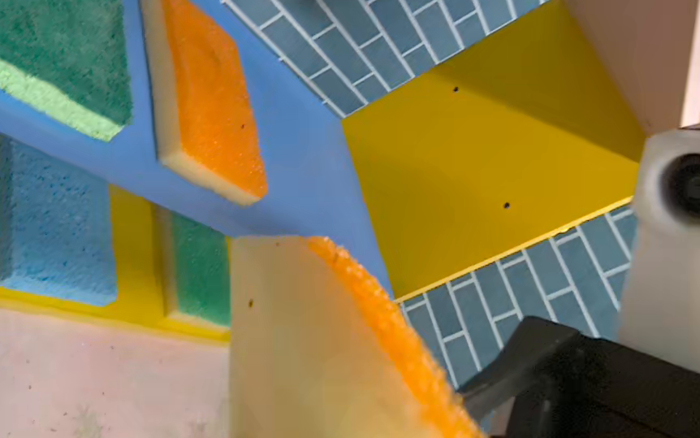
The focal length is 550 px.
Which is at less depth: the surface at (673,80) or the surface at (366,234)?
the surface at (673,80)
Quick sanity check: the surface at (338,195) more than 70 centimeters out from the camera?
no
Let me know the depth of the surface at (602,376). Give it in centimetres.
18.3 centimeters
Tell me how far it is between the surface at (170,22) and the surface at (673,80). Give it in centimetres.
30.3 centimeters
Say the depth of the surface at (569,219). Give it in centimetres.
47.6 centimeters
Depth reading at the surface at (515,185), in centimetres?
50.3 centimeters
